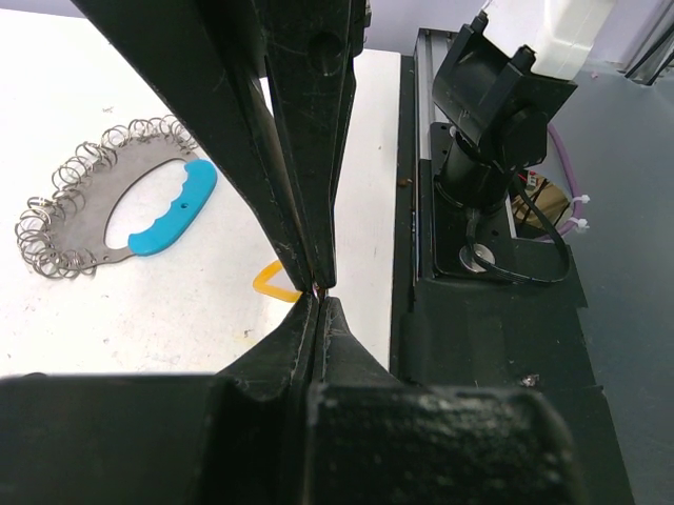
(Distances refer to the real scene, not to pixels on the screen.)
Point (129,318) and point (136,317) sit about 0.5 centimeters from each other.
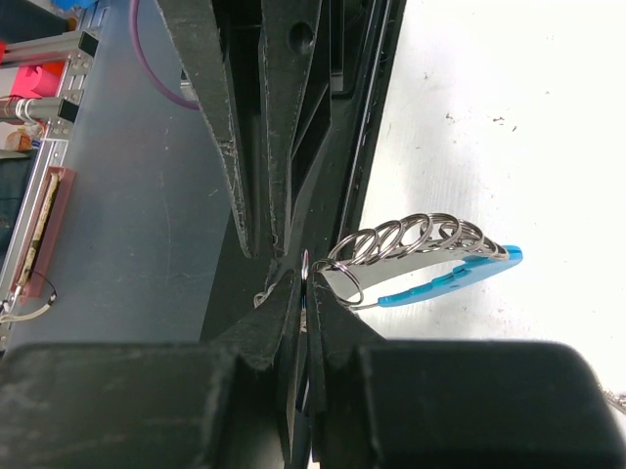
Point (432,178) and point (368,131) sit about 8.5 centimeters from each other.
